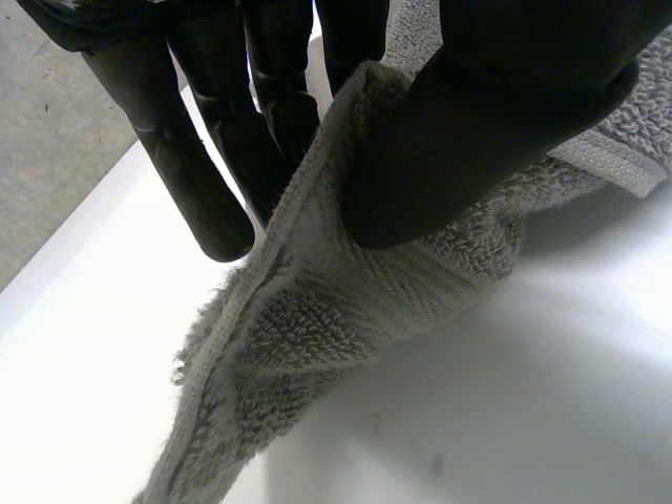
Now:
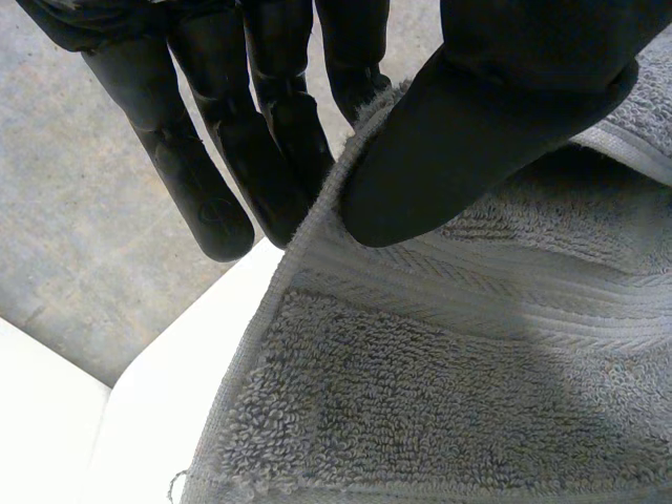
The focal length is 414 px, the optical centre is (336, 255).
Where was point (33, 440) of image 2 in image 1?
out of view
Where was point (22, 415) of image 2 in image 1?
out of view
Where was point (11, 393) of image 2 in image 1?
out of view
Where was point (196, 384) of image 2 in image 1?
[29, 349]
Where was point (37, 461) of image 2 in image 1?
out of view
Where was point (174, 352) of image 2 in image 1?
[1, 325]
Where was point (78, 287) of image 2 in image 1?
out of view
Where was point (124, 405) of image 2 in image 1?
out of view
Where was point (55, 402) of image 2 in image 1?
out of view
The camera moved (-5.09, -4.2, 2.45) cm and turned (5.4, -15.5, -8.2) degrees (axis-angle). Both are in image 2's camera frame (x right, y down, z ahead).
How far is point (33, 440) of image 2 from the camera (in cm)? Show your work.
In image 1: out of view, so can't triangulate
Estimated depth ≈ 42.8 cm
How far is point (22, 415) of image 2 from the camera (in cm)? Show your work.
In image 1: out of view, so can't triangulate
Estimated depth ≈ 44.0 cm
